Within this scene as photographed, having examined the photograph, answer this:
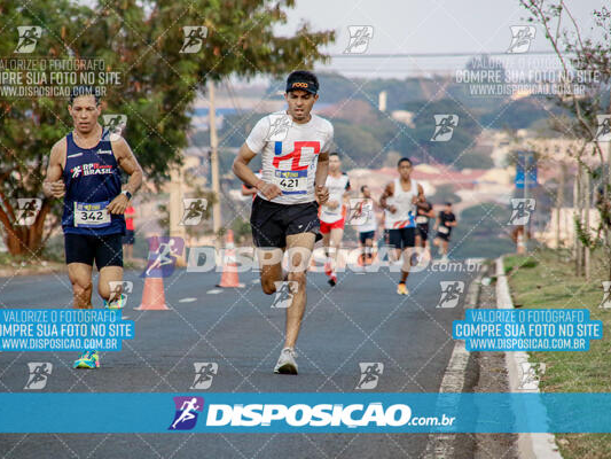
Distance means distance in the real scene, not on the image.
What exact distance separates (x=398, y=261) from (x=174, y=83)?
38.1 ft

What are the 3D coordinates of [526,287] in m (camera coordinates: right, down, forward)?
(3.52, 0.92, 17.77)

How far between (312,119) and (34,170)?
20.8 meters

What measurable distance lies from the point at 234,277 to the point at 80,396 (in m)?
12.1

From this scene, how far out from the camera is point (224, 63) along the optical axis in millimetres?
29182

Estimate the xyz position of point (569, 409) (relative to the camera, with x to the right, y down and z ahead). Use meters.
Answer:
(1.59, 1.08, 6.72)

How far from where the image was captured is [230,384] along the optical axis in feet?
25.3

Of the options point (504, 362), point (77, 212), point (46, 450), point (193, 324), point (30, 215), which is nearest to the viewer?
point (46, 450)

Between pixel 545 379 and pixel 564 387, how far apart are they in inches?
18.9

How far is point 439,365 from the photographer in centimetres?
921

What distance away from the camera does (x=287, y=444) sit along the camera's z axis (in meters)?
6.09

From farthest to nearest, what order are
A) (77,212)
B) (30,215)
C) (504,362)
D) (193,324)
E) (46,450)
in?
(30,215), (193,324), (504,362), (77,212), (46,450)

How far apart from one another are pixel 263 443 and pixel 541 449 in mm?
1501

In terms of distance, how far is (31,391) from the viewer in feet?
24.2

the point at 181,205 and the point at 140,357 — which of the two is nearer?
the point at 140,357

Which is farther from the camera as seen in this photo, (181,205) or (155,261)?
(181,205)

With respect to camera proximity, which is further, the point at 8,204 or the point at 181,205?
the point at 181,205

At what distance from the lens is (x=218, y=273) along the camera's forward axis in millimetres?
25324

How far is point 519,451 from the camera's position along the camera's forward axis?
604 centimetres

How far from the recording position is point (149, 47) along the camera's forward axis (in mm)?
28661

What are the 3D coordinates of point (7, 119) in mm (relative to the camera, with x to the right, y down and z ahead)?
(-7270, -2670, 27095)

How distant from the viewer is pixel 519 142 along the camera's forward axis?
2964 centimetres

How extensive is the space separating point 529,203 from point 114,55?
1550 cm
